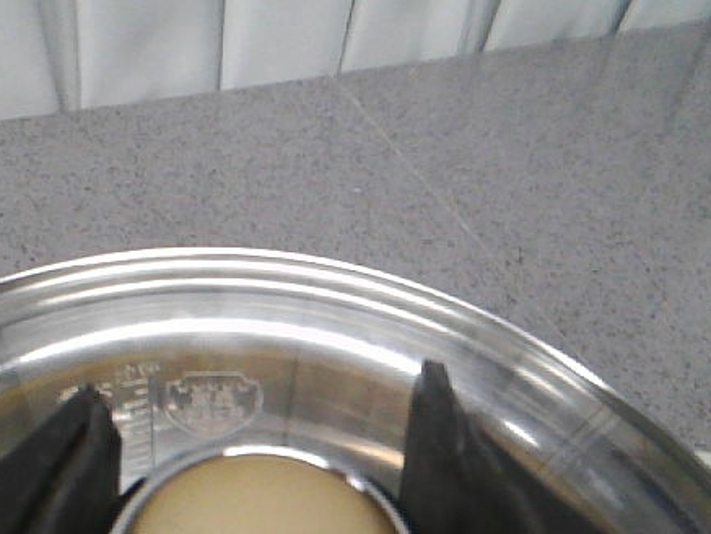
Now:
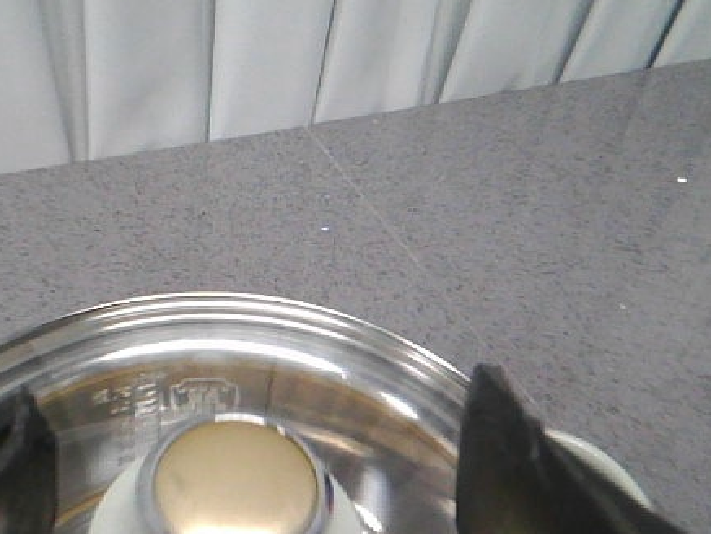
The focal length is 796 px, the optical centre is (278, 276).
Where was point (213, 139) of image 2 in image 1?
[226, 87]
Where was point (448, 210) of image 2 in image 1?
[501, 171]
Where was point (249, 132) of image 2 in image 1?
[267, 81]
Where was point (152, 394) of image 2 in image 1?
[142, 394]
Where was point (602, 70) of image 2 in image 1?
[668, 19]
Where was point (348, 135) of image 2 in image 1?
[382, 86]
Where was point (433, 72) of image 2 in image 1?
[479, 15]
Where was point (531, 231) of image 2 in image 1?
[600, 196]
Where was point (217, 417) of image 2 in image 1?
[239, 445]
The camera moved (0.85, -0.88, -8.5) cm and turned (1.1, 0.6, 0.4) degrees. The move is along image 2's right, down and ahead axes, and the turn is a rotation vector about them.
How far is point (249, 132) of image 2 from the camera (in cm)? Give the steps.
Same point in image 1: (267, 81)
Lens distortion: small
With the camera's turn undone = (267, 81) rotated by (-1.1, -0.6, -0.4) degrees = (257, 97)
Parallax in y = 97 - 132 = -35 px
Pixels from centre = 97 - 276 = -179 px
Depth = (focal length · move down - pixels from centre · move ahead) / parallax = (796 · (-0.88) - (-179) · (-8.5)) / (-35) = (-700.48 - 1521.5) / (-35) = -2221.98 / (-35) = 63.5 cm
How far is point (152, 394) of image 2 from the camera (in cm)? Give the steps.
Same point in image 1: (142, 394)
Lens distortion: small
With the camera's turn undone = (142, 394) rotated by (-1.1, -0.6, -0.4) degrees = (134, 411)
Parallax in x = 134 - 152 = -18 px
Pixels from centre = 134 - 278 = -144 px
Depth = (focal length · move right - pixels from centre · move ahead) / parallax = (796 · 0.85 - (-144) · (-8.5)) / (-18) = (676.6 - 1224) / (-18) = -547.4 / (-18) = 30.4 cm
